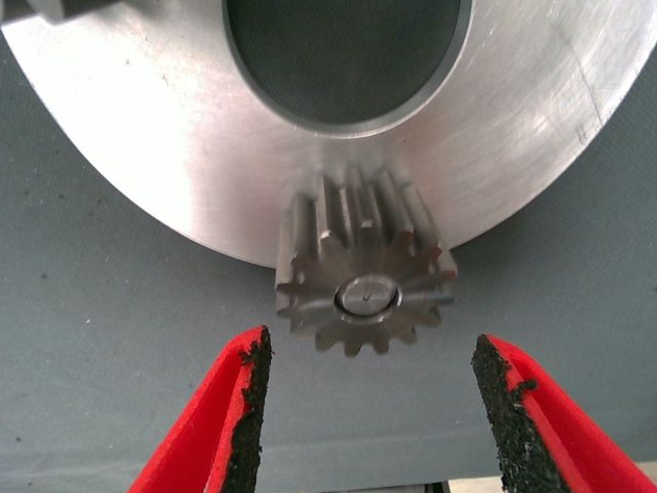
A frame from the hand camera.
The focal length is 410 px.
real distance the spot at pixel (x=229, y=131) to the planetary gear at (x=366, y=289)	48 millimetres.
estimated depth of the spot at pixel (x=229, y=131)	95 millimetres.
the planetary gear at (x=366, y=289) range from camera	84 millimetres.
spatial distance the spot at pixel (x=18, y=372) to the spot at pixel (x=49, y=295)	47 millimetres.
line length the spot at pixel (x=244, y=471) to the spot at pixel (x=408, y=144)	79 millimetres.
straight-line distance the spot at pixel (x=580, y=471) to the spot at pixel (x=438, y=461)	179 millimetres.
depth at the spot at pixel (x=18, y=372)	151 millimetres.
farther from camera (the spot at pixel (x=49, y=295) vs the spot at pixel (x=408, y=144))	The spot at pixel (x=49, y=295).
